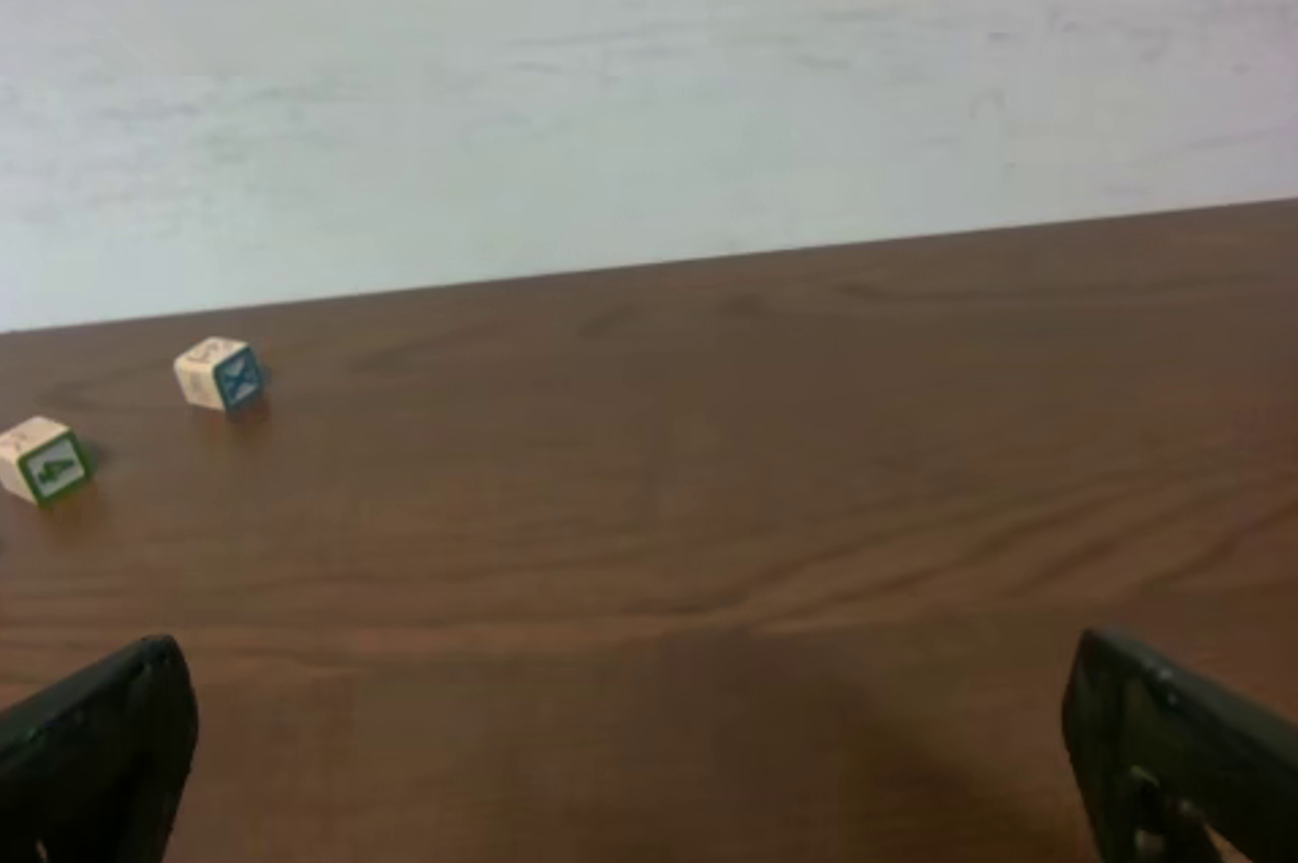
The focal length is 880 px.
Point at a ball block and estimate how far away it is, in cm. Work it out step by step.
Position in the image: (42, 468)
Edges: (21, 424), (57, 496)
Size in the image = √((57 − 21)² + (496 − 424)²) = 80 px
Actual size ≈ 4.0 cm
Distance from the camera = focal length × actual size / size in the image = 880 × 4.0 / 80 = 44.0 cm
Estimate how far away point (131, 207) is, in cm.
58.3
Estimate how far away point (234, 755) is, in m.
0.296
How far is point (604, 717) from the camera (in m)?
0.295
